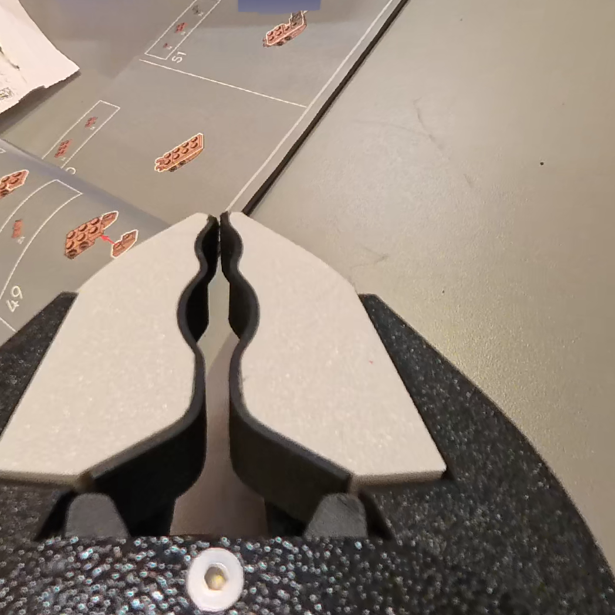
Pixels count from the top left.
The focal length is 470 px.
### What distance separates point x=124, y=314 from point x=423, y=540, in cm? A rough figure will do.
Around 6 cm

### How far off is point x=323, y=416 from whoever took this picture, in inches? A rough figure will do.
Around 3 in

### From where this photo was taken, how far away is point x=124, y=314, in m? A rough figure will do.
Around 0.08 m

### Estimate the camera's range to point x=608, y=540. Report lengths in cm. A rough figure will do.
Around 14 cm

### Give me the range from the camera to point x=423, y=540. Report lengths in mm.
Around 63 mm

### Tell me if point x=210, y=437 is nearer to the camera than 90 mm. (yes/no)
No

